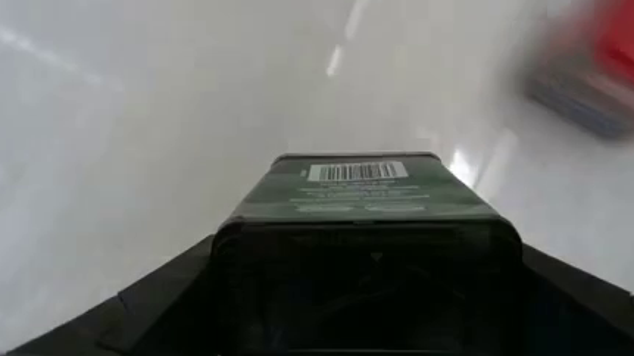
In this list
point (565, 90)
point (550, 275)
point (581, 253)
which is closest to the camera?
point (550, 275)

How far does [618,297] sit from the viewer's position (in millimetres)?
74

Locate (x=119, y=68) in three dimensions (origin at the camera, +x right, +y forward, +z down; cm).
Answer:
(-10.7, 25.6, -5.9)

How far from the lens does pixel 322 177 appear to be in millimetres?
128

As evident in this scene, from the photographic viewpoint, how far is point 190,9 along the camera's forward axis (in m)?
0.253

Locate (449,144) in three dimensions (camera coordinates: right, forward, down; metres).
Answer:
(0.068, 0.245, -0.017)

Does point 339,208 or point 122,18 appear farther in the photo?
point 122,18

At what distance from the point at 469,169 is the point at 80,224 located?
21.0cm

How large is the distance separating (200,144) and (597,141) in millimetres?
206

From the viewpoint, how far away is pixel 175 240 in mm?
255

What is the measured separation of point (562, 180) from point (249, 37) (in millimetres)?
178

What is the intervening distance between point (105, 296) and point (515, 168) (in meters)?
0.228

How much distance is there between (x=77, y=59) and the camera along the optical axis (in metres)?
0.257

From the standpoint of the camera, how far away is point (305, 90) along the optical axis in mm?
250

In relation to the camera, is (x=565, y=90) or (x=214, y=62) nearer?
(x=565, y=90)

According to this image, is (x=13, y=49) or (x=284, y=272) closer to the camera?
(x=284, y=272)

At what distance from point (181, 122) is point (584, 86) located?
0.631 feet

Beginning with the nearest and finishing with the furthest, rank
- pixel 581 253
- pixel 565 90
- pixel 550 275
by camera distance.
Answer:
1. pixel 550 275
2. pixel 565 90
3. pixel 581 253

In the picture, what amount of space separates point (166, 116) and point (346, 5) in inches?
4.41

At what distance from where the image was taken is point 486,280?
8.4cm

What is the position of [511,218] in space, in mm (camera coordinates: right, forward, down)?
(100, 244, 21)

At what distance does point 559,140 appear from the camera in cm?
24.2

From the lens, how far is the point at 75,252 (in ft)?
0.849
